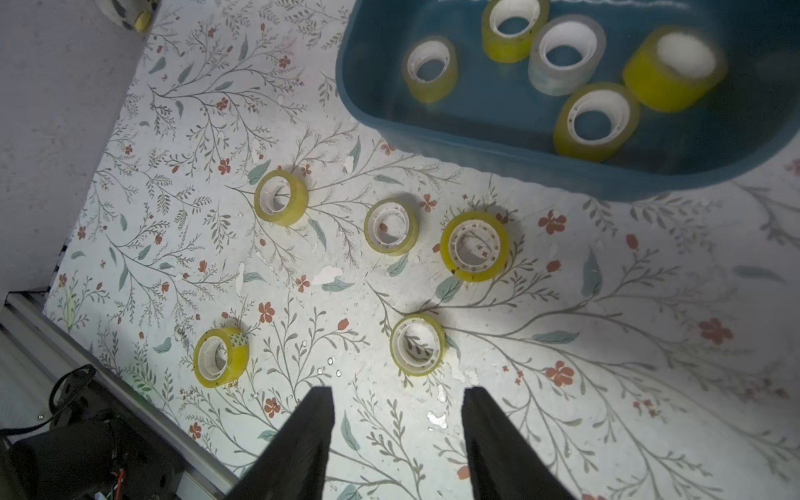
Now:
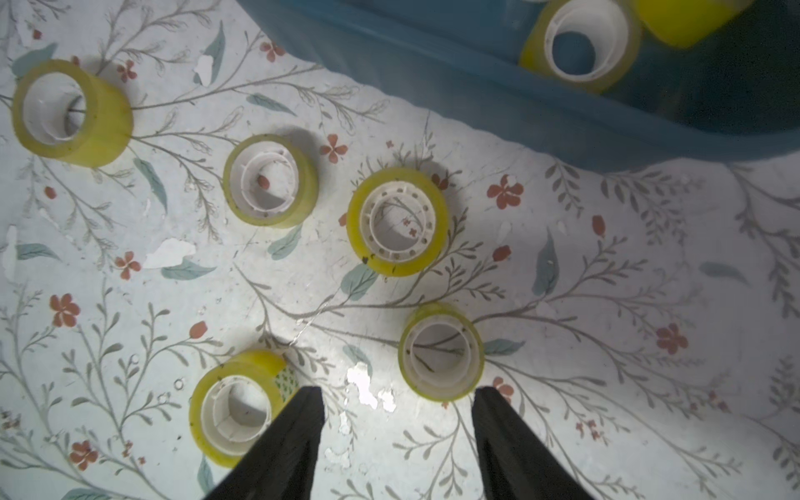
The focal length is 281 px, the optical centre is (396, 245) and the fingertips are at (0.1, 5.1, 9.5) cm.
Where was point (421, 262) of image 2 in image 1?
[491, 272]
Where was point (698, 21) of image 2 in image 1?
[679, 97]
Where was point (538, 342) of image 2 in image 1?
[590, 333]
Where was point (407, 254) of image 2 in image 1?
[481, 267]
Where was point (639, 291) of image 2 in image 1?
[677, 291]
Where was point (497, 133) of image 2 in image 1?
[541, 183]
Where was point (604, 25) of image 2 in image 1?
[611, 106]
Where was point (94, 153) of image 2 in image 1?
[290, 218]
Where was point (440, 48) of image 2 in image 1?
[494, 148]
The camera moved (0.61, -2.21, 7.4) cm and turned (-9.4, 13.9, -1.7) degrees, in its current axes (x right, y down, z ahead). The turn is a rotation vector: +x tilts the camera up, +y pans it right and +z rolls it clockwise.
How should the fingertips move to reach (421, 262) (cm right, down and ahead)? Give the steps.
Same point in image 1: (491, 272)
Lens distortion: small
Corrected for the turn = (491, 272) rotated by (9.4, -13.9, 1.7) degrees = (419, 227)
Disparity in y = 227 - 262 = -35 px
Pixels from centre = 227 - 245 = -18 px
Depth = (focal length × move down - pixels from centre × move ahead) / disparity = (281 × (-2.21) - (-18) × 7.4) / (-35) = (-621.01 - (-133.2)) / (-35) = -487.81 / (-35) = 13.9 cm
Right of the camera = (x - centre x) × depth / focal length = (421 - 396) × 13.9 / 281 = 1.2 cm
Down from the camera = (y - centre y) × depth / focal length = (262 - 245) × 13.9 / 281 = 0.8 cm
From the fingertips = (right, down, depth) - fingertips = (1.2, 0.8, 13.9) - (0.1, 5.1, 9.5) = (1.1, -4.3, 4.4) cm
Between the fingers? no
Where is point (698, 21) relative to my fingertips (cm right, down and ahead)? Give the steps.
Same point in image 1: (679, 97)
Lens distortion: small
Corrected for the turn = (679, 97) rotated by (9.4, -13.9, 1.7) degrees = (589, 75)
Disparity in x = 589 - 698 = -109 px
Pixels from centre = 589 - 396 = 193 px
Depth = (focal length × move right - pixels from centre × move ahead) / disparity = (281 × 0.61 - 193 × 7.4) / (-109) = (171.41 - 1428.2) / (-109) = -1256.79 / (-109) = 11.5 cm
Right of the camera ≈ 12.5 cm
Down from the camera ≈ -8.6 cm
From the fingertips = (right, down, depth) - fingertips = (12.5, -8.6, 11.5) - (0.1, 5.1, 9.5) = (12.4, -13.7, 2.0) cm
Between the fingers? no
